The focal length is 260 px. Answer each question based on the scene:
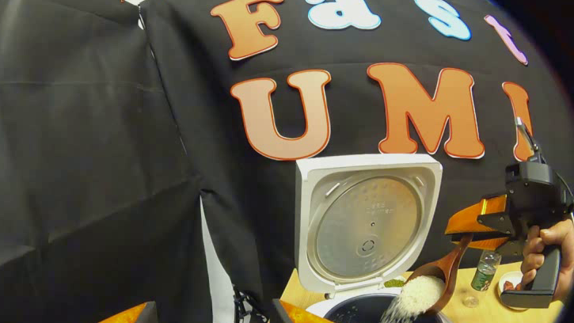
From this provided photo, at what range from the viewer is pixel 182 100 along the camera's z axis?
89.4 centimetres

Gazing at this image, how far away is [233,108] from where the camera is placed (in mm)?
890

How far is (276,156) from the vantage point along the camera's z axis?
33.36 inches

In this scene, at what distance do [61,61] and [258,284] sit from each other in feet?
4.028

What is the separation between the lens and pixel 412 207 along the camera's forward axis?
14.32 inches

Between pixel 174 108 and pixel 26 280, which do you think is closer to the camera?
pixel 26 280

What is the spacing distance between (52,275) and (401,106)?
3.130 feet

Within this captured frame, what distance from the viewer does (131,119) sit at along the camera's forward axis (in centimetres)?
64.3

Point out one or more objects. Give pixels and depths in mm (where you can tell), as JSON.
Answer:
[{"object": "open rice cooker", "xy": [376, 309], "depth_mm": 366}, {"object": "tipped wooden spoon", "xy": [441, 280]}]

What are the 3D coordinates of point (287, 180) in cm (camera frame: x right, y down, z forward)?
(0.0, 7.0, 85.4)

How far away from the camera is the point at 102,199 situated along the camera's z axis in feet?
1.487

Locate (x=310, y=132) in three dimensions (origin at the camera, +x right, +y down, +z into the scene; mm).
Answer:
(77, -102, 790)

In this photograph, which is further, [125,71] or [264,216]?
[264,216]

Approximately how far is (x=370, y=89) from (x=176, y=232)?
0.796 m

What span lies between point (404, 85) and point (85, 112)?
0.855 m

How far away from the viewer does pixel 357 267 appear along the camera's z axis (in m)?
0.383

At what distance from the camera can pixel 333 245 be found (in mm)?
362

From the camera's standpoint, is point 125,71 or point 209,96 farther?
point 209,96
